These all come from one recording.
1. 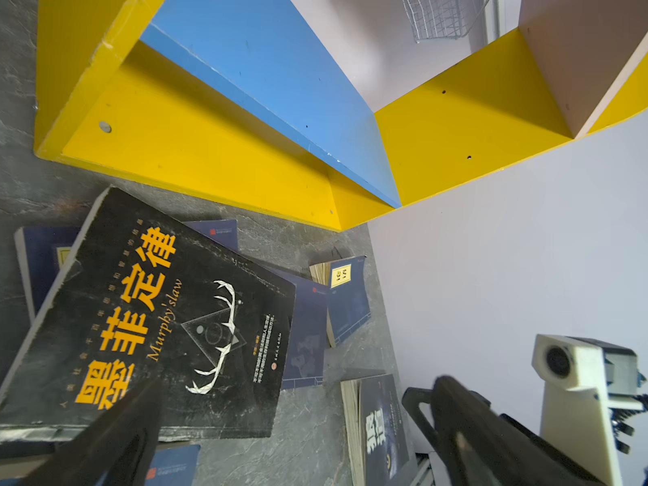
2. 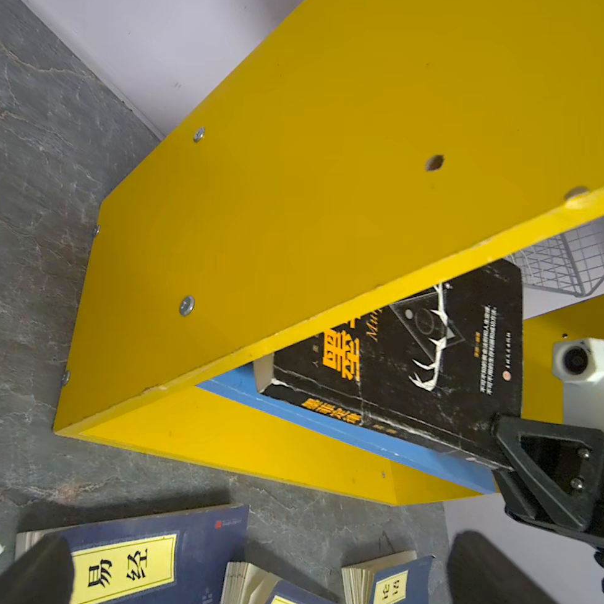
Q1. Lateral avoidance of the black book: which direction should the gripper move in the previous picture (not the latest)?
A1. Right

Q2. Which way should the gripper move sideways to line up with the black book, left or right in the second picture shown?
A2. Right

